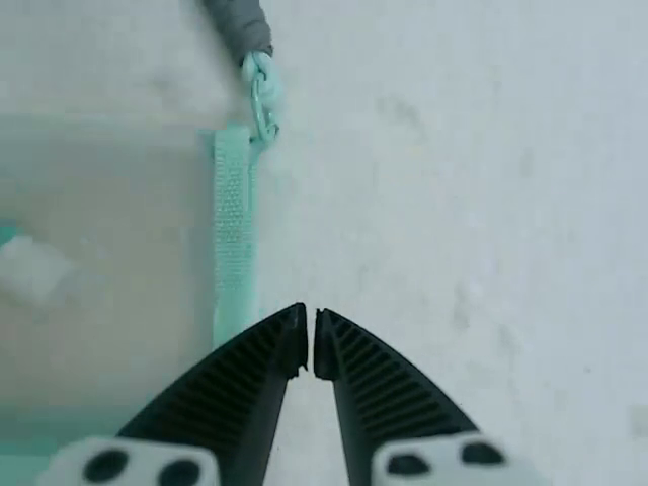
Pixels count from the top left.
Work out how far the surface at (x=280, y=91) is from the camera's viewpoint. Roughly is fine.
0.16m
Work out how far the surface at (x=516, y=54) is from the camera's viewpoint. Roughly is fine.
0.16m
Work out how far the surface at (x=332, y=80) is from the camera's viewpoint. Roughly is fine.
0.16m
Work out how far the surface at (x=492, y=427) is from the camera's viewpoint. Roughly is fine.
0.17m
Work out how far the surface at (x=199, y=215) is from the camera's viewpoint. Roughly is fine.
0.16m
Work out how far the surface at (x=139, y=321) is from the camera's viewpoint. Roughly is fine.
0.17m
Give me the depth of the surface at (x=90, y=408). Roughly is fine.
0.17m
